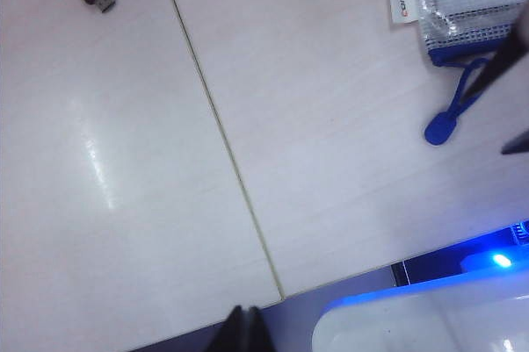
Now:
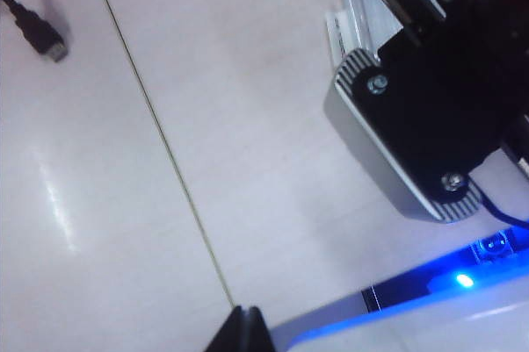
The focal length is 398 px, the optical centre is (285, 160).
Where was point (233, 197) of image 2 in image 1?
[276, 158]
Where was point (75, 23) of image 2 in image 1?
out of view
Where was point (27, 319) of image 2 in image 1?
[71, 266]
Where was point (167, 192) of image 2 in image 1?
[210, 150]
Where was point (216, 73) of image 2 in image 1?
[264, 28]
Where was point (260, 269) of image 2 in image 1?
[300, 232]
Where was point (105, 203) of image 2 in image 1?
[148, 157]
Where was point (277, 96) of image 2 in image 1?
[327, 54]
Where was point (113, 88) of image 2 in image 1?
[159, 41]
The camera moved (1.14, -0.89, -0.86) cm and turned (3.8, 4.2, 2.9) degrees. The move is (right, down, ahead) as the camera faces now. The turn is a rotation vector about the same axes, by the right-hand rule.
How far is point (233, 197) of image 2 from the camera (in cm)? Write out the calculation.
Match in image 1: (276, 158)
Lens distortion: small
With the camera's turn undone = (276, 158) rotated by (-3.8, -4.2, -2.9) degrees = (247, 186)
Disparity in x = 247 - 233 = 14 px
Pixels from centre = 247 - 285 = -38 px
Depth = (focal length * move right - pixels from centre * move ahead) / disparity = (398 * 1.14 - (-38) * (-0.86)) / 14 = (453.72 - 32.68) / 14 = 421.04 / 14 = 30.1 cm
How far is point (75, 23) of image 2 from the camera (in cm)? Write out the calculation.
Match in image 1: out of view, so can't triangulate
Depth: about 31.3 cm
